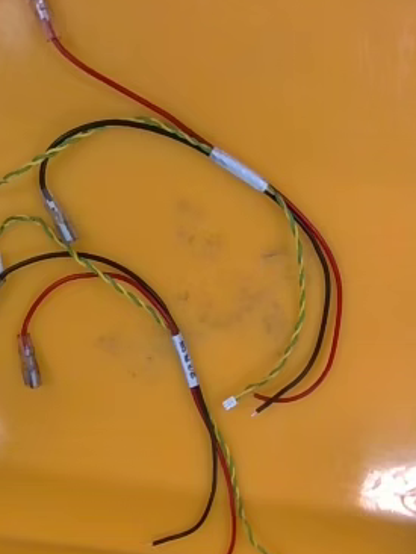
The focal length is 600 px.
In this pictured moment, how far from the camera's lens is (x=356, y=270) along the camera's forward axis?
231 mm

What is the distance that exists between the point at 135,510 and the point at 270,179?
0.159 m

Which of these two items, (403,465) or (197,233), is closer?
(197,233)

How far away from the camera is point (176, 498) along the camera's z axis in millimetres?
263

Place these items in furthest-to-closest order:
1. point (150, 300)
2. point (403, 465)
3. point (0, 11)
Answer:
point (403, 465) > point (150, 300) > point (0, 11)

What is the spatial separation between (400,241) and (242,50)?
0.090 metres

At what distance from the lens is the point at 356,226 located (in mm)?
225

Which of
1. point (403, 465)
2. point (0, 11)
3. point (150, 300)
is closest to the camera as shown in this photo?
point (0, 11)

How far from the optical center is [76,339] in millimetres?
240

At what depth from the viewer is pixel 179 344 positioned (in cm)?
23.8

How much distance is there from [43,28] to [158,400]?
145 millimetres

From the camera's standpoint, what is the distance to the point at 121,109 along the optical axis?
0.213 meters

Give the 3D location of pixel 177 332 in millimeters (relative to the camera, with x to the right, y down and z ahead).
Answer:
(-12, 22, 237)

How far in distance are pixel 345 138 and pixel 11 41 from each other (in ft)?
0.390

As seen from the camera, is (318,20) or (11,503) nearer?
(318,20)

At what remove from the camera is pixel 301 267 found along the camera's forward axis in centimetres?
22.7

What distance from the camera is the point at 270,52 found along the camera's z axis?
207mm

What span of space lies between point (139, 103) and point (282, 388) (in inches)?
4.87

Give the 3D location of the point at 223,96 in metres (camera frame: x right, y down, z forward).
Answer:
(0.005, -0.062, 0.212)

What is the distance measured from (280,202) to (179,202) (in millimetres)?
37

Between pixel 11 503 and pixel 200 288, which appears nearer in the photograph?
pixel 200 288

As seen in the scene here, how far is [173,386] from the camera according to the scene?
0.807 feet

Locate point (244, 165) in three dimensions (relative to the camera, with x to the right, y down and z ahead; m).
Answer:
(0.013, -0.040, 0.218)
